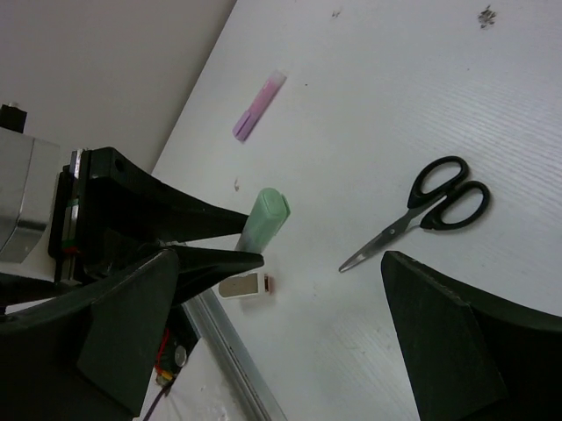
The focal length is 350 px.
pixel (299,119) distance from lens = 0.455m
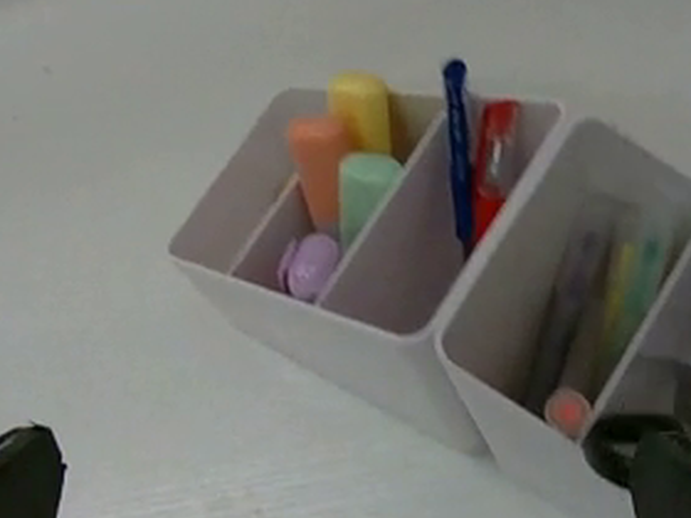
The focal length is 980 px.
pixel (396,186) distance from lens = 0.339m
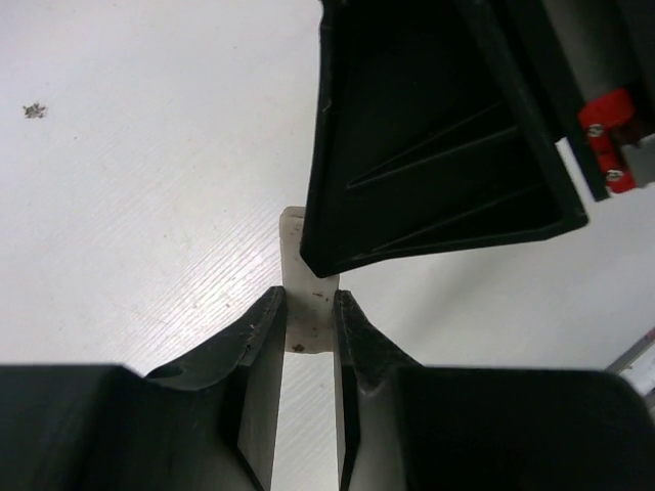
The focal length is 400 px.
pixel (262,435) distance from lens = 0.084m
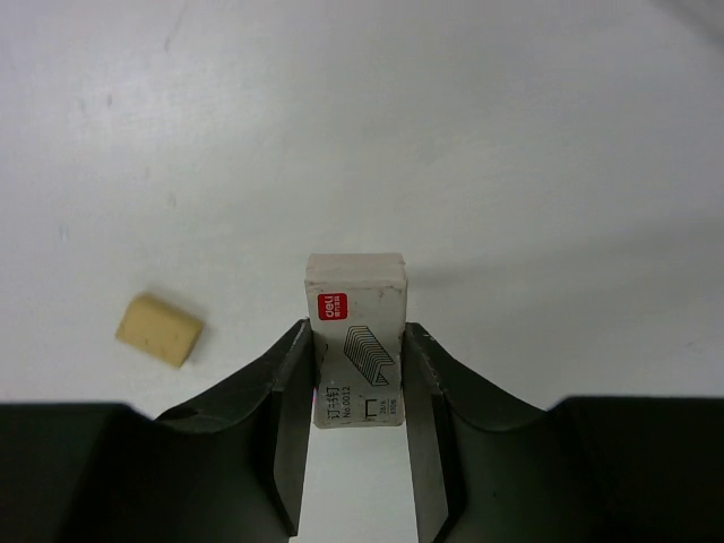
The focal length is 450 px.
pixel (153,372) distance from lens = 0.209m
